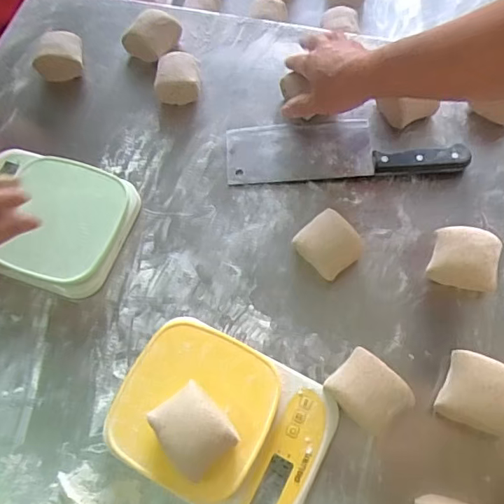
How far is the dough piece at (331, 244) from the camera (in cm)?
53.6
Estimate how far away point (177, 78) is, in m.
0.622
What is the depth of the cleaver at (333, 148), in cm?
59.8
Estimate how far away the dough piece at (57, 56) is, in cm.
67.2
